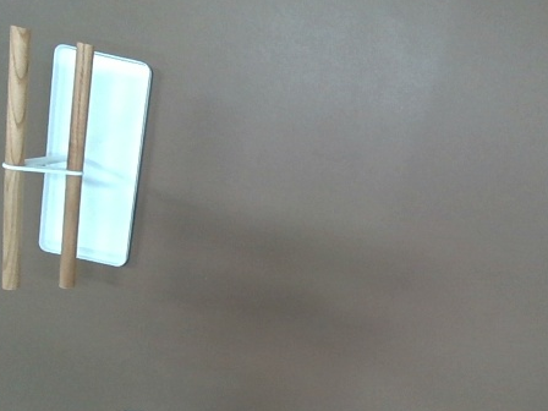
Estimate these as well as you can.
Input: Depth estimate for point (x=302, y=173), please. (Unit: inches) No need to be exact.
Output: Around 22 in.
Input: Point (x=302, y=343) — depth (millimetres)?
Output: Around 591 mm.
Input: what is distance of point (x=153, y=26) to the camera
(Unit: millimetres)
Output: Around 550 mm.
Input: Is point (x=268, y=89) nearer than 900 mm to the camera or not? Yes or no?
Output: Yes.
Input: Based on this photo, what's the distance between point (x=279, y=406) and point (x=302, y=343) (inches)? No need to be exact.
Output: Around 4 in.
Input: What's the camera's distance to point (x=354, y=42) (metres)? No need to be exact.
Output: Around 0.53 m.
